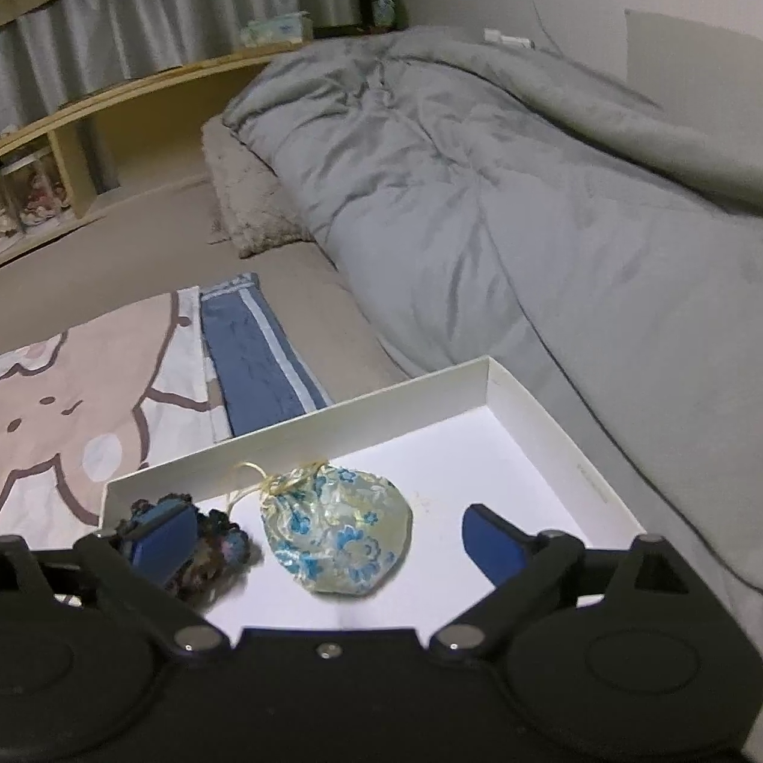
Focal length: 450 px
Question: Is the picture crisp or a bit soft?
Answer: A bit soft and grainy.

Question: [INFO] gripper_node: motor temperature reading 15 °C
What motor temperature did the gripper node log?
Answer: The gripper node logged a motor temperature of 15 °C.

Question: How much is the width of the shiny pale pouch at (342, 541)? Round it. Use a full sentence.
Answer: Side to side, the width of the shiny pale pouch at (342, 541) is about 9 centimetres.

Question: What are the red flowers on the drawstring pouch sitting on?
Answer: The flowers on the pouch are blue, not red, and they sit on a pale, shiny fabric.

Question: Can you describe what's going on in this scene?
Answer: A gripper is held over a shallow white box containing a floral drawstring pouch and a dark, bumpy item. Behind it are a bed with a rumpled grey cover, a fluffy cushion and a cloth with a cartoon character. A wooden shelf and grey curtains are in the background.

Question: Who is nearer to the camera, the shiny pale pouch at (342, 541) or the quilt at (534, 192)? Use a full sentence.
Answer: In the depth comparison of the shiny pale pouch at (342, 541) and the quilt at (534, 192), the closer one is the shiny pale pouch.

